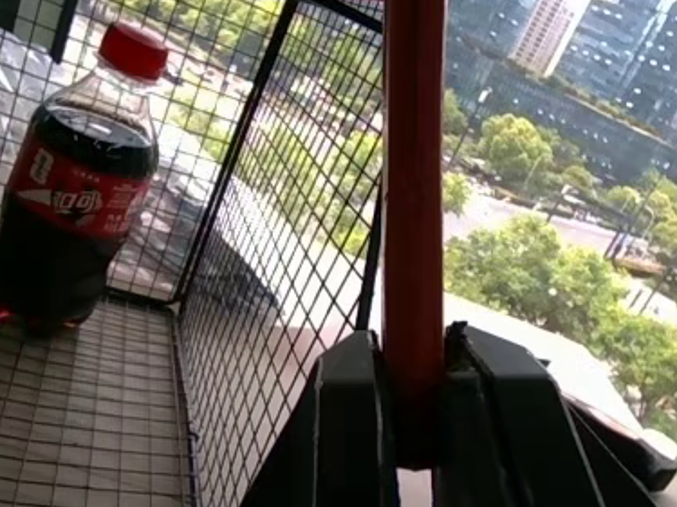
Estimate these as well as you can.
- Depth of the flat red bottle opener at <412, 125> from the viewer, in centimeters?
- 8.4 cm.
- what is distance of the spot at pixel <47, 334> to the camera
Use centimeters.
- 34.4 cm.
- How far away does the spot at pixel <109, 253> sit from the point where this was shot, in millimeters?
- 325 mm.
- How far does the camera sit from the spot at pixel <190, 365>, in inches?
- 14.6 in.
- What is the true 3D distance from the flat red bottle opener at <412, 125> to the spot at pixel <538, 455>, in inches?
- 1.6 in.
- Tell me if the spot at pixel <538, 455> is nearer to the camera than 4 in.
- Yes.
